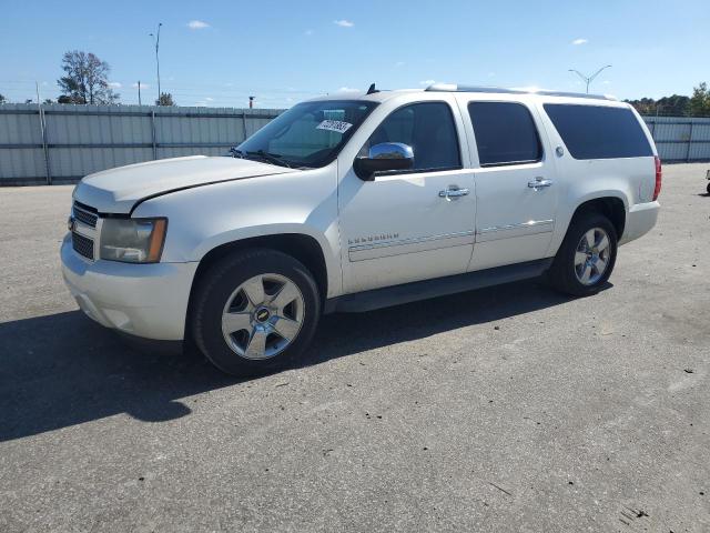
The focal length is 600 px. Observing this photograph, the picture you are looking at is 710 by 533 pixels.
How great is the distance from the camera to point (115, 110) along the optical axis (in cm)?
1966

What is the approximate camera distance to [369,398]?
11.9 ft

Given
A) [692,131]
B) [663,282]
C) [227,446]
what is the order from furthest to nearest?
[692,131]
[663,282]
[227,446]

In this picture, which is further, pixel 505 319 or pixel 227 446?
pixel 505 319

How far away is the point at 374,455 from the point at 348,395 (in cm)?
69

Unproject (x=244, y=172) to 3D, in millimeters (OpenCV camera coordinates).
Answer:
(-708, -601, 3844)

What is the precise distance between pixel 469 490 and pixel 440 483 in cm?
13

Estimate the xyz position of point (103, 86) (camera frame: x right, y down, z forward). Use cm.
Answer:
(-2494, -1790, 5947)

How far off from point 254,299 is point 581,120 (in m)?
3.68

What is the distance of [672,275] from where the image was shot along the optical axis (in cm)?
674

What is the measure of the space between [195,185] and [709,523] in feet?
10.2

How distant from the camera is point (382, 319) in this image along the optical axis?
515 cm

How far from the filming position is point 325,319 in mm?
5164

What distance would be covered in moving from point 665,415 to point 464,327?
1.77 metres

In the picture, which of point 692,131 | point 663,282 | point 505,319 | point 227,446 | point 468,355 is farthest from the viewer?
point 692,131

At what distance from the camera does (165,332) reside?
358 cm

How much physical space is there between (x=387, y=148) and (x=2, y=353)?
3.03 m

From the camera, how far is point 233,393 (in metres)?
3.68

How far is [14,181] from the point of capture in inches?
731

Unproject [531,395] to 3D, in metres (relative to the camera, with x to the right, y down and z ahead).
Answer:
(1.09, 0.80, 3.71)

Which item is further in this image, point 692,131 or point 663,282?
point 692,131

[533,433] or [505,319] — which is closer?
[533,433]

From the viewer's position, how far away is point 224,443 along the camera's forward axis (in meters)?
3.08
